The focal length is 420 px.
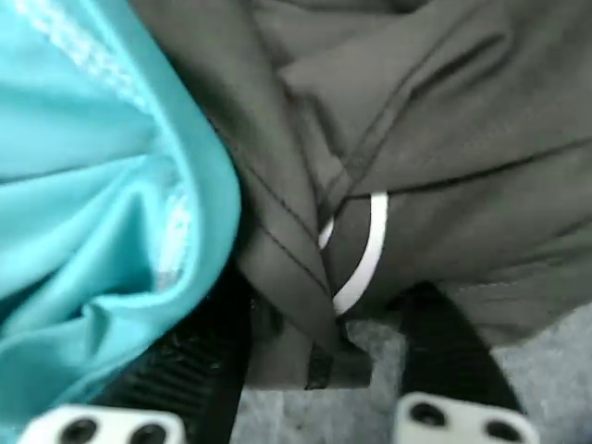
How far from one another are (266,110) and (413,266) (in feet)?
0.194

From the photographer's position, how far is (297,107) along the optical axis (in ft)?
0.338

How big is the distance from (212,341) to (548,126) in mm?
95

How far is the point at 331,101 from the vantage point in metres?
0.101

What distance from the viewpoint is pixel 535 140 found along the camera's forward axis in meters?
0.103

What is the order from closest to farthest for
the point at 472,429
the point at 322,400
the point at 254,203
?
1. the point at 472,429
2. the point at 254,203
3. the point at 322,400

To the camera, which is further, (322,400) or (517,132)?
(322,400)

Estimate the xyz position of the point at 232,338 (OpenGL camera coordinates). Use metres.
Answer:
(-0.012, -0.029, -0.099)

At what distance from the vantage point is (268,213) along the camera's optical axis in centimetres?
9.9

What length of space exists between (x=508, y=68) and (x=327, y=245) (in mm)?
62

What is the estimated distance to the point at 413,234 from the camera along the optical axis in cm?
11.3

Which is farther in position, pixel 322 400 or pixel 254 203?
pixel 322 400

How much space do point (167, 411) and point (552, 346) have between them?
0.116 meters

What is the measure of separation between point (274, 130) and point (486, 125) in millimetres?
52

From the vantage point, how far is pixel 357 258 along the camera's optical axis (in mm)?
116

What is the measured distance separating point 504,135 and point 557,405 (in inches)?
3.67

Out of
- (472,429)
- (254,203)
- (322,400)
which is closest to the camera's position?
(472,429)

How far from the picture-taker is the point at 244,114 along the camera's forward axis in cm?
9.6

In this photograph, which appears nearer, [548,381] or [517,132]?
[517,132]

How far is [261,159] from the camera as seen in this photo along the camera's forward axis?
99 millimetres

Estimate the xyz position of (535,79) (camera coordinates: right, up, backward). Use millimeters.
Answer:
(61, 33, -102)

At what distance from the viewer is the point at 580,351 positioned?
0.427 ft

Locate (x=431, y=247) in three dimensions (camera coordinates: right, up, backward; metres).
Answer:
(0.040, -0.008, -0.115)
